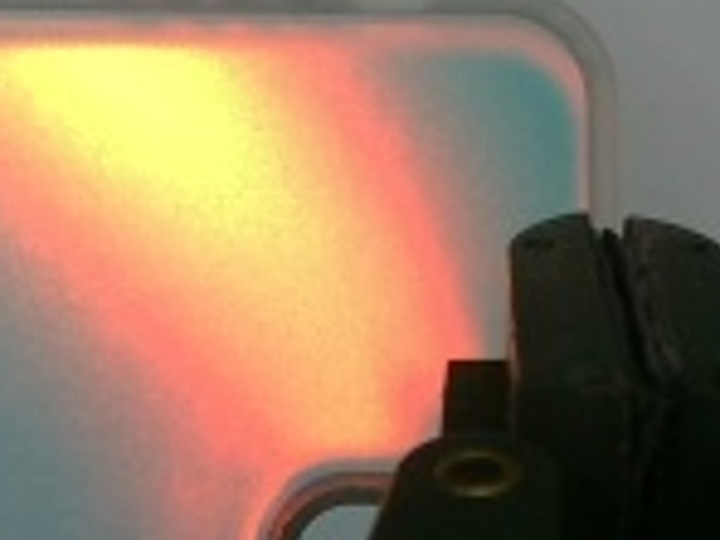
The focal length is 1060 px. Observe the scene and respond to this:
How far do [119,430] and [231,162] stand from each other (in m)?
0.025

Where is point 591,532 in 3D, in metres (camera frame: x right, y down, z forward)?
(0.016, 0.019, 0.073)

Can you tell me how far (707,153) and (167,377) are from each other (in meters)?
0.156

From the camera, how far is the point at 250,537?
0.314ft

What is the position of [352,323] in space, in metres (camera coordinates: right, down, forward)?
(0.000, 0.005, 0.094)

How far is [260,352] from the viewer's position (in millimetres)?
95

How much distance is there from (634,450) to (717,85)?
16.9 cm

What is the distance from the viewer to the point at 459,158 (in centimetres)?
9.1

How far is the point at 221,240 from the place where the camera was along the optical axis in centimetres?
9.5

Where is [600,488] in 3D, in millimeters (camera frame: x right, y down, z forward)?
(17, 15, 73)

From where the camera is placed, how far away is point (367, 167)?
0.303 ft

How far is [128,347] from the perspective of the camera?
9.6 cm

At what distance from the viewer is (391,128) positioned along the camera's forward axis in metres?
0.091

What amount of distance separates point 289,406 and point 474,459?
2.7cm

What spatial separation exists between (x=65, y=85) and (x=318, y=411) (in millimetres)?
35

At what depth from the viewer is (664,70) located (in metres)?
0.224

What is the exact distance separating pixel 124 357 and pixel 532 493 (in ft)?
0.142

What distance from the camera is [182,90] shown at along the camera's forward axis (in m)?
0.094
